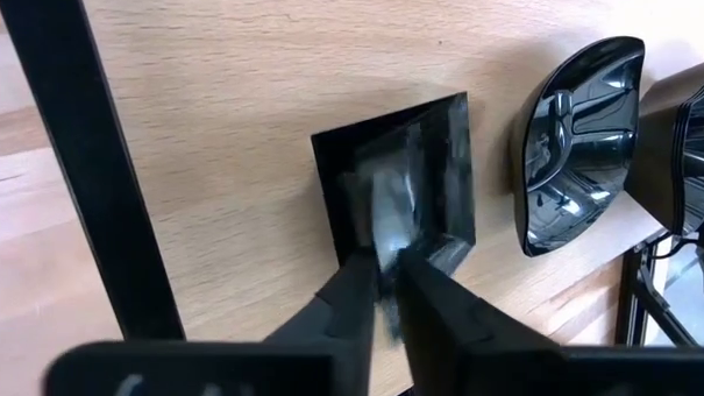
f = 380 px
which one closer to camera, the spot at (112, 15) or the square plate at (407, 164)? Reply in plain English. The nearer to the camera, of the spot at (112, 15) and the square plate at (407, 164), is the spot at (112, 15).
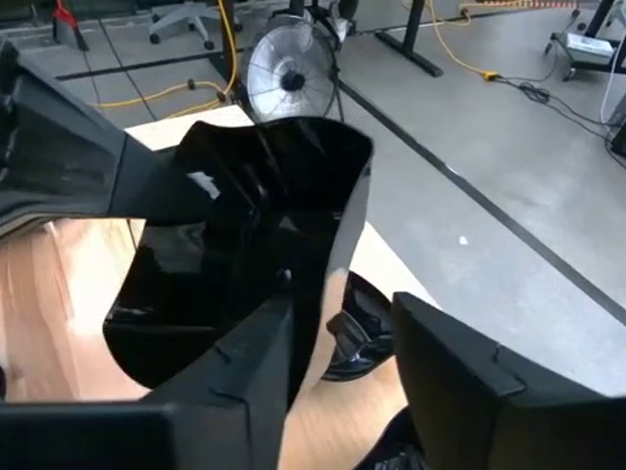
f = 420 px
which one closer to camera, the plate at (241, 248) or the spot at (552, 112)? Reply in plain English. The nearer to the camera, of the plate at (241, 248) and the spot at (552, 112), is the plate at (241, 248).
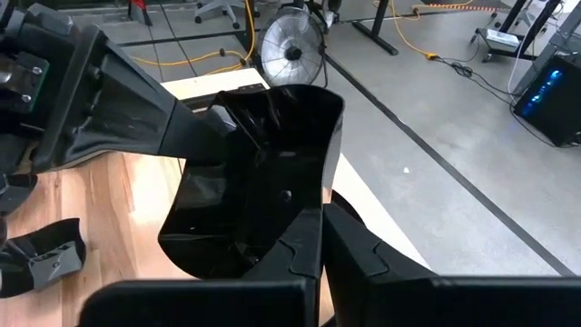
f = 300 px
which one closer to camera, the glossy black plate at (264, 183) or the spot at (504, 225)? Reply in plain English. The nearer to the camera, of the glossy black plate at (264, 183) and the spot at (504, 225), is the glossy black plate at (264, 183).
